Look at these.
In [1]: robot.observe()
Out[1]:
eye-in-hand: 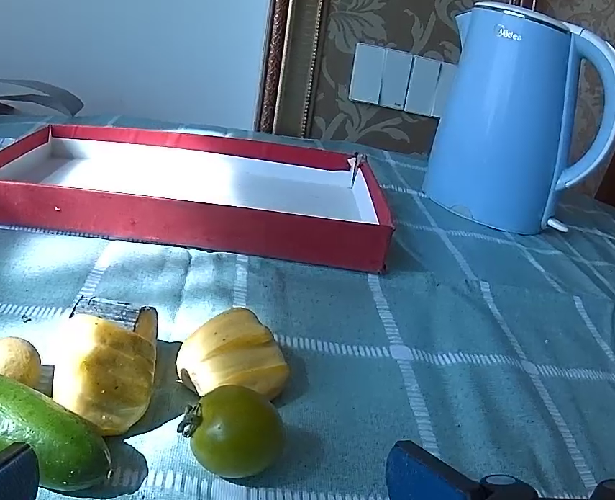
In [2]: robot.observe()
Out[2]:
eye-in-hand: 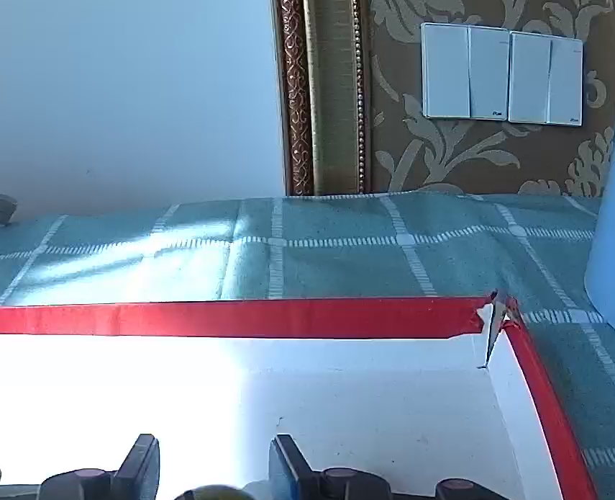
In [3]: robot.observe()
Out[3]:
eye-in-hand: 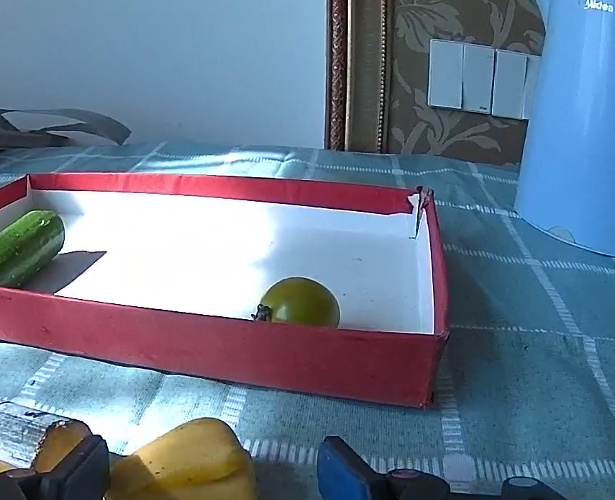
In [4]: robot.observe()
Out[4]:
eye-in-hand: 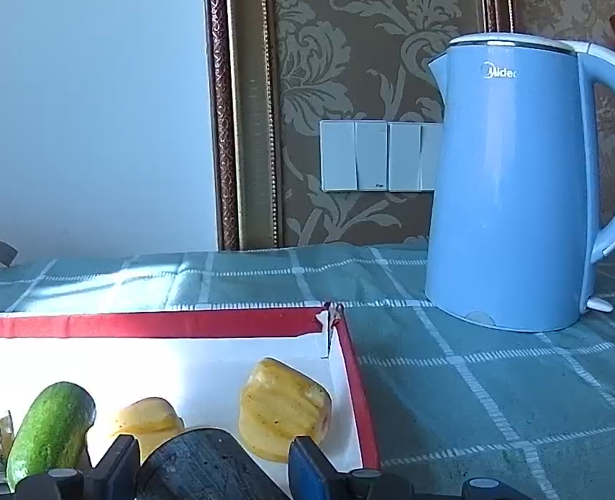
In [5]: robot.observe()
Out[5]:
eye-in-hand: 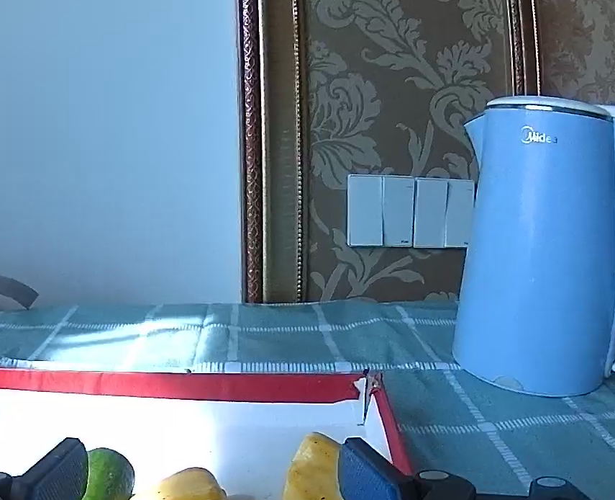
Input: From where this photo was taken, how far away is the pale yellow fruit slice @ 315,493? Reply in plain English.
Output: Roughly 224 millimeters.
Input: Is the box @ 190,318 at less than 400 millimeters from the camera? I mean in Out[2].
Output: Yes.
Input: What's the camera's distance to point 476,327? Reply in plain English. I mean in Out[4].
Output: Point 476,327 sits about 414 millimeters away.
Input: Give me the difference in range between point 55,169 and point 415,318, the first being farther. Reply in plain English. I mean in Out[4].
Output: 240 millimeters farther.
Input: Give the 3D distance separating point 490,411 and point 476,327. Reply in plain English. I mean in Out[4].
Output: Close to 127 millimeters.
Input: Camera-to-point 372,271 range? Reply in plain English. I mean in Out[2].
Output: Roughly 338 millimeters from the viewpoint.
